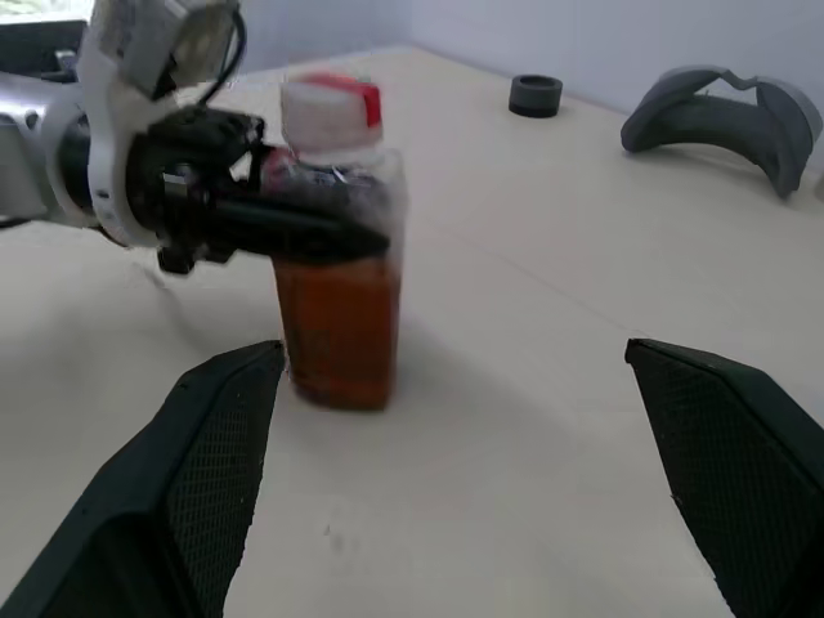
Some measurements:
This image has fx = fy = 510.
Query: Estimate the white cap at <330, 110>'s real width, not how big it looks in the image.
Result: 0.037 m
